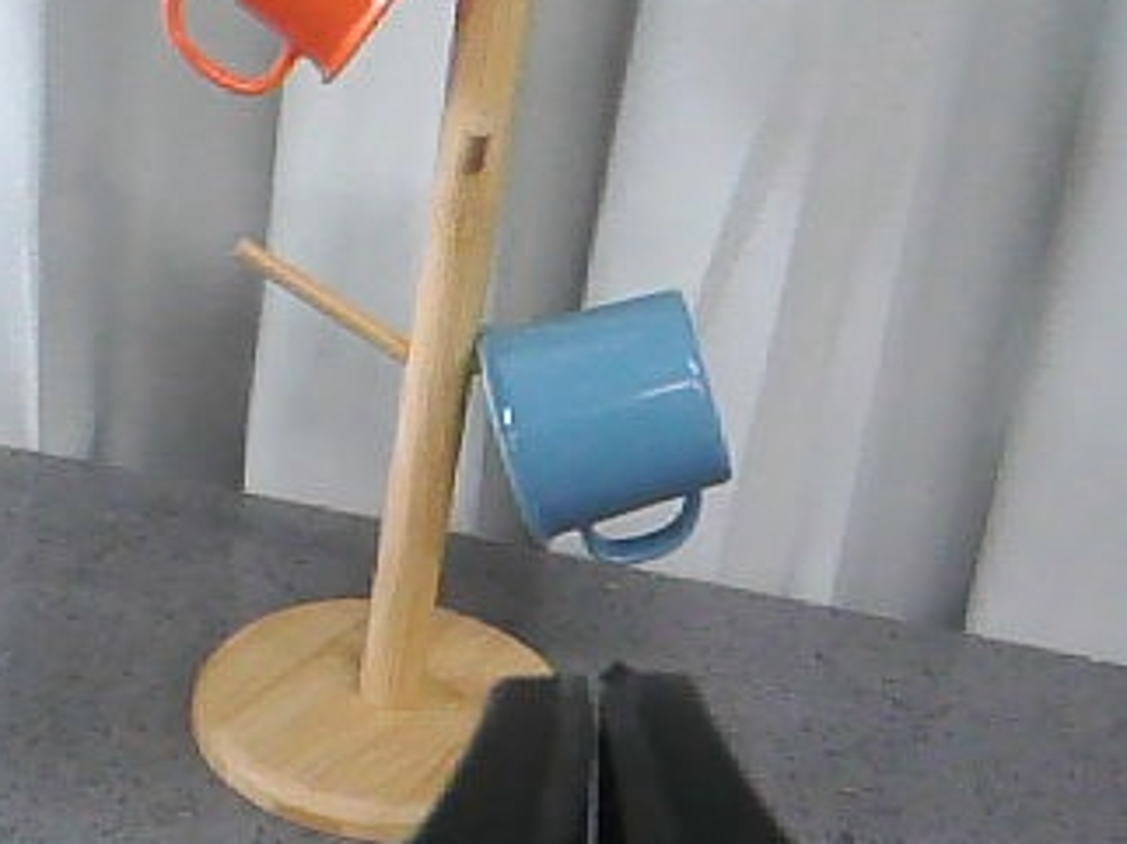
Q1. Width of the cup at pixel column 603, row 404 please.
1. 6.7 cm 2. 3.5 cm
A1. 1

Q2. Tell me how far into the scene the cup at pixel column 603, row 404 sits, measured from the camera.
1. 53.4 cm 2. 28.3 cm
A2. 1

